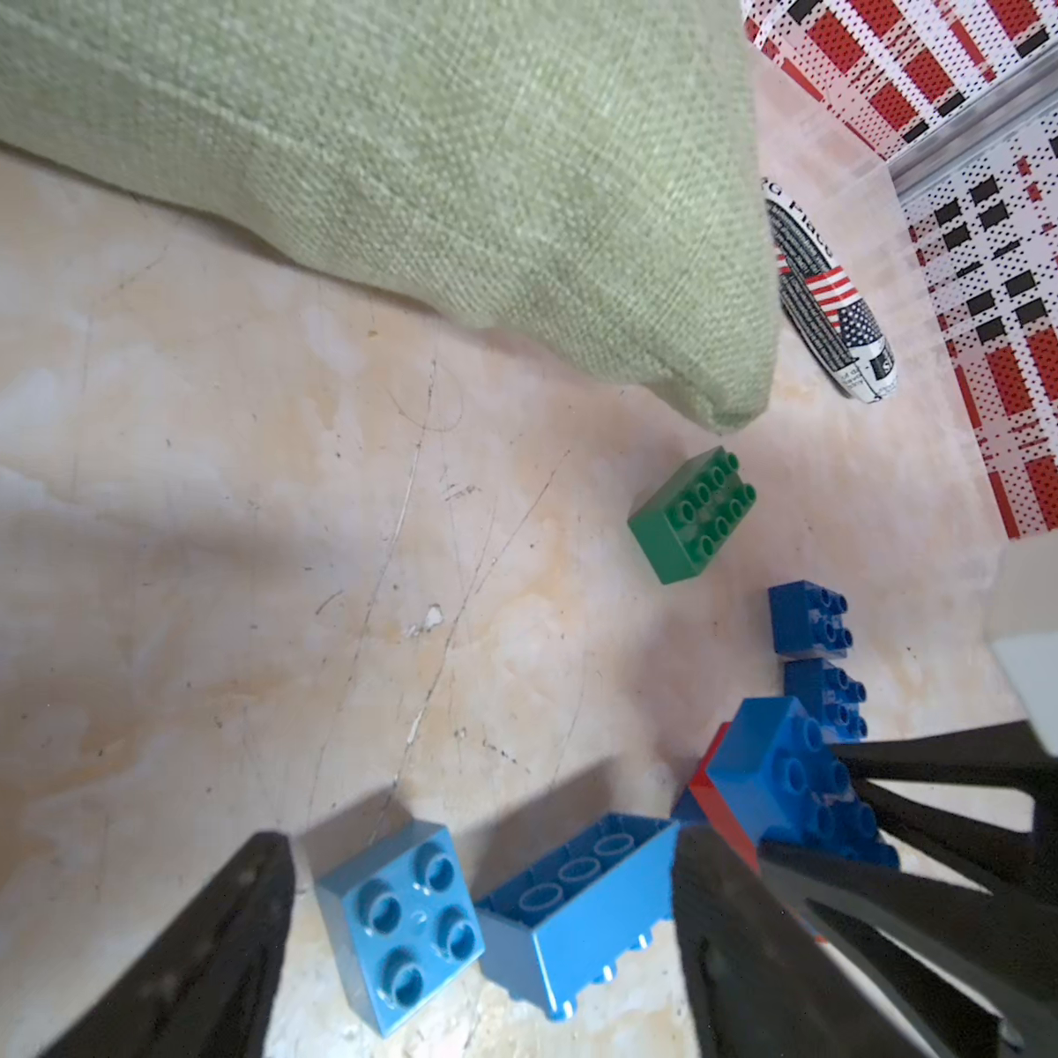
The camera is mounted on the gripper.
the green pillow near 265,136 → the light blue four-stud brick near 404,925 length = 16 centimetres
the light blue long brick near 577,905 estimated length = 7 centimetres
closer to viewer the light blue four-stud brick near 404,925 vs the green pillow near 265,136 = the green pillow
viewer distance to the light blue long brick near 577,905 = 16 centimetres
